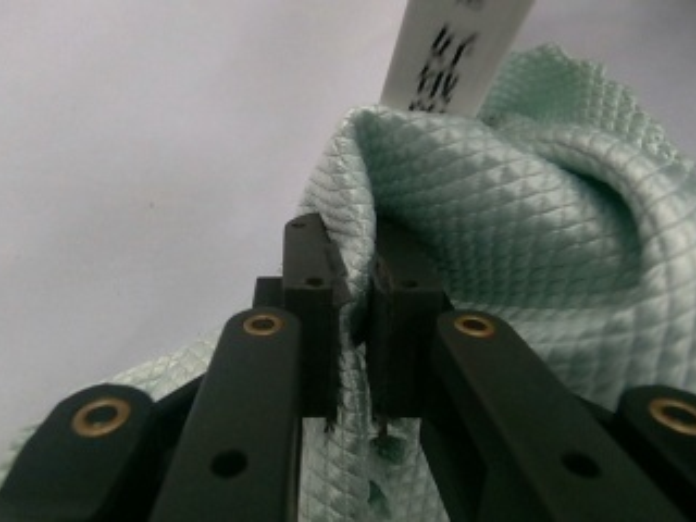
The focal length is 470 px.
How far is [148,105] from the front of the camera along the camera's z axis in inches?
5.89

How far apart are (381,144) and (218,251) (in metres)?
0.054

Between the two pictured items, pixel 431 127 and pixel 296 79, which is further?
pixel 296 79

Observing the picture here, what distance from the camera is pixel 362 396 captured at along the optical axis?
9.5cm

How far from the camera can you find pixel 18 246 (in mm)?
118

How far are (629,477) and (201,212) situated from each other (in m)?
0.114

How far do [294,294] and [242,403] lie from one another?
0.027 metres

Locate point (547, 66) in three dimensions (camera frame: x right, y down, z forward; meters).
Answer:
(0.068, -0.067, 0.168)

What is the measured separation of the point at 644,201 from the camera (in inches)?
3.74

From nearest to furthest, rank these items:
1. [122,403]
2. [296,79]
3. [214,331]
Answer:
[122,403]
[214,331]
[296,79]

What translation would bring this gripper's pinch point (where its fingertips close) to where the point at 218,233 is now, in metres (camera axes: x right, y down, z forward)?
(-0.037, -0.010, 0.018)

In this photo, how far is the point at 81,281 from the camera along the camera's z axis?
0.116m

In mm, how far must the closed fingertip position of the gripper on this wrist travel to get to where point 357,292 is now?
15

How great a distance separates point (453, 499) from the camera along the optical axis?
7.2cm

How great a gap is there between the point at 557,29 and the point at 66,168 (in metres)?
0.203

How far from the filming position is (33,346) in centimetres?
10.6

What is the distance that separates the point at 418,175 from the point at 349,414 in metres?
0.052

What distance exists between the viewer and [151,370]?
10.0 cm

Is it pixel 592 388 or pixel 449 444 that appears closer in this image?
pixel 449 444

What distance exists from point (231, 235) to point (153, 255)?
0.022m

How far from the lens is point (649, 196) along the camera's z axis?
95mm

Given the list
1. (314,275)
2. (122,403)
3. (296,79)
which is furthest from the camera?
(296,79)

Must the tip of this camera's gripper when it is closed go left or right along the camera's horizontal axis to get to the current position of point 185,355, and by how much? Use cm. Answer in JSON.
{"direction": "left", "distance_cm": 3.7}

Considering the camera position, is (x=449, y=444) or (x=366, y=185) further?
(x=366, y=185)

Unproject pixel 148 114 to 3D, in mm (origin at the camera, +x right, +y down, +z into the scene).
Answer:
(-64, -48, 148)

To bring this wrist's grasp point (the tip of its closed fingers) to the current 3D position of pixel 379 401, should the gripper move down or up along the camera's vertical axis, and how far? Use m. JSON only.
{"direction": "down", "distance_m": 0.024}

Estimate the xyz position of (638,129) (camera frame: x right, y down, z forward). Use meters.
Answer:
(0.089, -0.040, 0.151)
